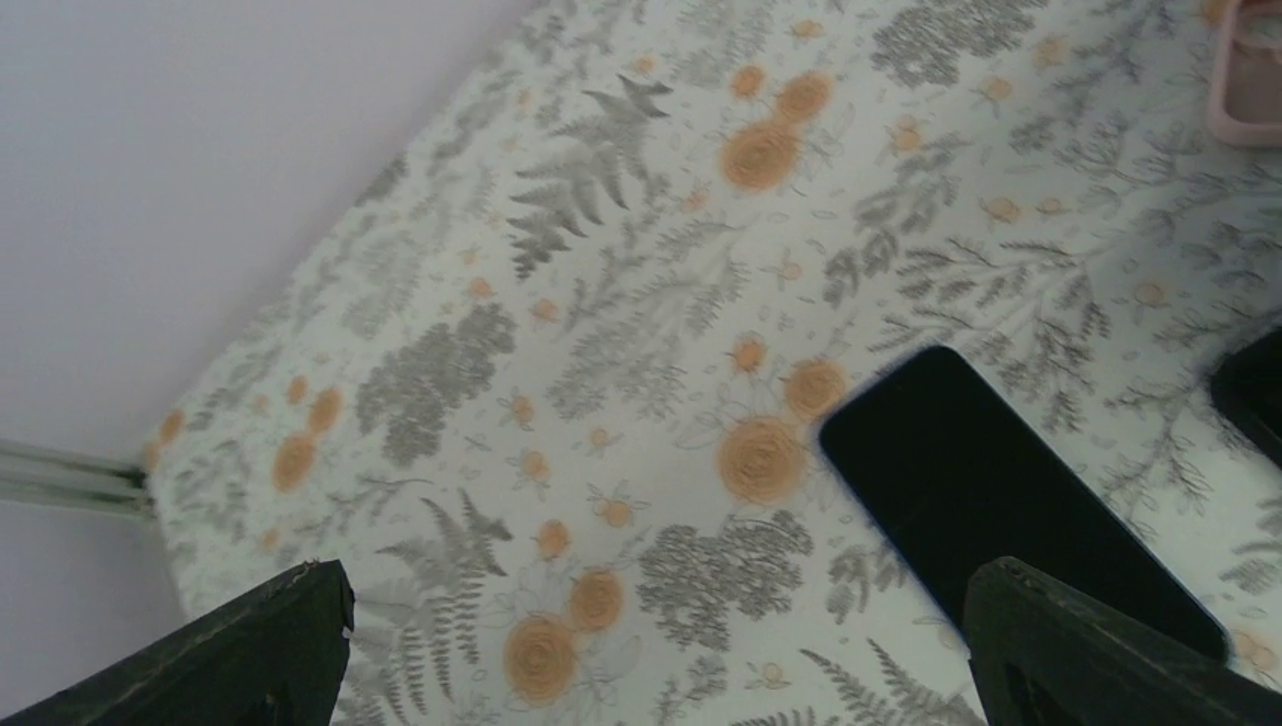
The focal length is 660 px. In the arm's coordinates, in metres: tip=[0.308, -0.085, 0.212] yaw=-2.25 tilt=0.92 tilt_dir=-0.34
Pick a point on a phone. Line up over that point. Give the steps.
Phone: pixel (963, 484)
Spot straight below the gripper: (865, 626)
Gap right in the picture ≈ 0.047 m
Gap up in the picture ≈ 0.052 m
Picture right, in the arm's axes = (cos(yaw), sin(yaw)) = (cos(-2.25), sin(-2.25)) = (-0.628, -0.778)
Picture up, in the arm's axes = (-sin(yaw), cos(yaw)) = (0.778, -0.628)
Move = gap right × picture right + gap up × picture up = 0.047 × (-0.628, -0.778) + 0.052 × (0.778, -0.628) = (0.011, -0.069) m
Goal = tip + move = (0.308, -0.085) + (0.011, -0.069) = (0.319, -0.154) m
Length of the move = √(0.011² + (-0.069)²) = 0.070 m
Lined up before the move (within 0.02 m)? 0.070 ≥ 0.02, so no
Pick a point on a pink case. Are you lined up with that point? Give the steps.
Pink case: pixel (1243, 114)
Spot straight below the gripper: (865, 626)
Gap right in the picture ≈ 0.179 m
Gap up in the picture ≈ 0.192 m
Picture right, in the arm's axes = (cos(yaw), sin(yaw)) = (cos(-2.25), sin(-2.25)) = (-0.628, -0.778)
Picture up, in the arm's axes = (-sin(yaw), cos(yaw)) = (0.778, -0.628)
Move = gap right × picture right + gap up × picture up = 0.179 × (-0.628, -0.778) + 0.192 × (0.778, -0.628) = (0.037, -0.260) m
Goal = tip + move = (0.308, -0.085) + (0.037, -0.260) = (0.345, -0.345) m
Length of the move = √(0.037² + (-0.260)²) = 0.263 m
Lined up (within 0.02 m)? 0.263 ≥ 0.02, so no
